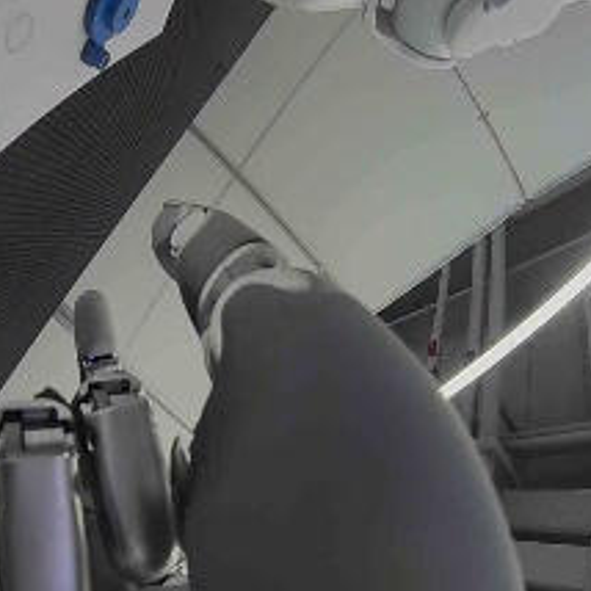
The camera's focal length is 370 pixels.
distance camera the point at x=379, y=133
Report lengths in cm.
I'd say 127.2 centimetres.
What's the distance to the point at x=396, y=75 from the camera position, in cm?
It's roughly 116.7 centimetres from the lens.
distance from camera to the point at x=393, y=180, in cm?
Roughly 134.1 centimetres.
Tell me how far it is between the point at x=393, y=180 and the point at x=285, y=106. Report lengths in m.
Close to 0.429 metres.
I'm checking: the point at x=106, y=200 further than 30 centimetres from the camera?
yes
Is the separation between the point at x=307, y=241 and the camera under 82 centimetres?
no
